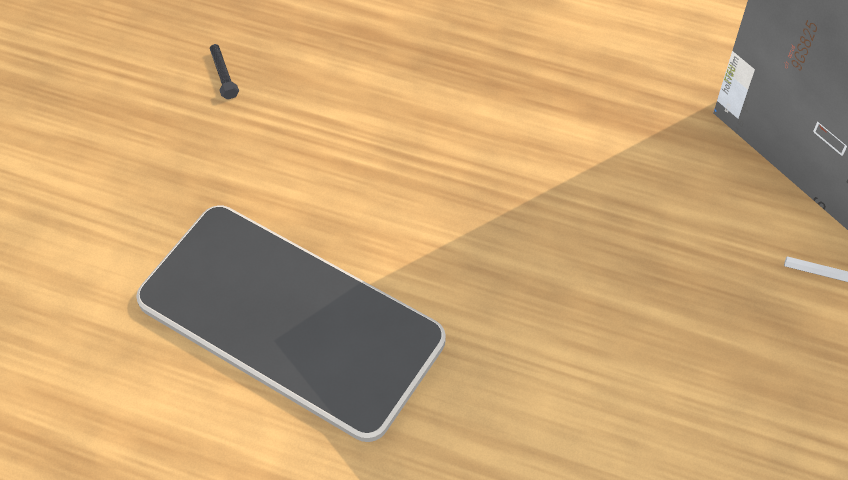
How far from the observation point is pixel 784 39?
612 millimetres

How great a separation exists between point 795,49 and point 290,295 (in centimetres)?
28.5

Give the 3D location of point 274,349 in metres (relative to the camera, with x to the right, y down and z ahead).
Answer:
(-0.075, 0.055, 0.614)

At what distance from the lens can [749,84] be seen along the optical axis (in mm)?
656

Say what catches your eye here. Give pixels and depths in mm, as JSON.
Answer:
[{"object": "phone", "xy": [293, 321], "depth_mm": 622}]

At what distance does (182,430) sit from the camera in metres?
0.600

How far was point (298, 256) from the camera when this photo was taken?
2.108 feet

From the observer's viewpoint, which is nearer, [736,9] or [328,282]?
[328,282]

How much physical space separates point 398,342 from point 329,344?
1.37 inches

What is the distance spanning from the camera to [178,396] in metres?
0.610

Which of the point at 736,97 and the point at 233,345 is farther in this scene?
the point at 736,97

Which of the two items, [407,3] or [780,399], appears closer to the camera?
[780,399]

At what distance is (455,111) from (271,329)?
0.572 ft

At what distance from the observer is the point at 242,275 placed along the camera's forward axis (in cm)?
63.7

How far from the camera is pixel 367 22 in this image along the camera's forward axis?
73.9 cm

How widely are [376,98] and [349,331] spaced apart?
15.7 centimetres

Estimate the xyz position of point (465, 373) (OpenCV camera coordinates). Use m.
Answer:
(0.021, 0.067, 0.614)

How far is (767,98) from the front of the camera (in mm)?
649
